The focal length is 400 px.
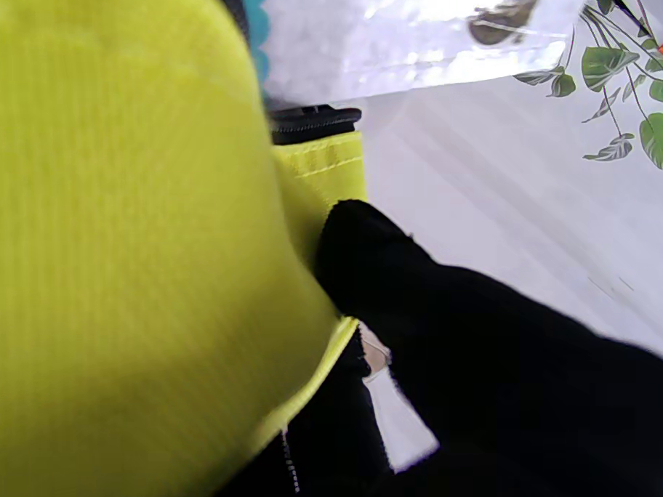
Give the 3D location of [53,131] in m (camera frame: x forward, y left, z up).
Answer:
(0.059, 0.045, 0.019)

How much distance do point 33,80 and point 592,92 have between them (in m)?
0.921

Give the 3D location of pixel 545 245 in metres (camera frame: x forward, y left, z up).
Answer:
(0.623, -0.303, 0.005)

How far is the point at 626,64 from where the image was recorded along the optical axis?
2.672 feet

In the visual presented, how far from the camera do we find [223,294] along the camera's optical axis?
3.08 inches

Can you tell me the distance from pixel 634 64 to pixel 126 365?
1.021 m

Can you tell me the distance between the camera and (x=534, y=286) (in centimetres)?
59.0

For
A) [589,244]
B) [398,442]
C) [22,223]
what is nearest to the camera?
[22,223]

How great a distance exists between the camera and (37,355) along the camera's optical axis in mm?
56

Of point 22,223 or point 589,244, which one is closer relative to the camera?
point 22,223

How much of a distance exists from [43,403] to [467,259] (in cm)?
56.1

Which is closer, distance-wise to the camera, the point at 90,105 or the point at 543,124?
the point at 90,105

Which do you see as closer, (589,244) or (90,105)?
(90,105)

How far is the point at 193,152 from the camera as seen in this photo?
0.249 ft

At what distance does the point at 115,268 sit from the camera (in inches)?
2.54

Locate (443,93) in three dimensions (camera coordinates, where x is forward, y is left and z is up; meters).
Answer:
(0.681, -0.177, 0.253)

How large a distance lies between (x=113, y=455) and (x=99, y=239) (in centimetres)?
3.6

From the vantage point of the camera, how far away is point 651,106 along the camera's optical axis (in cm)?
80.3

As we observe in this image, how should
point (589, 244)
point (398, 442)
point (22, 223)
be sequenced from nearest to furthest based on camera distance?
point (22, 223)
point (398, 442)
point (589, 244)

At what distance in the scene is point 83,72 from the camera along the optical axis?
62 mm

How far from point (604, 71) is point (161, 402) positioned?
3.173 feet

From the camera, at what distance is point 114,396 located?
6.2cm

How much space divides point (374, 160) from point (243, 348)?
52.5cm
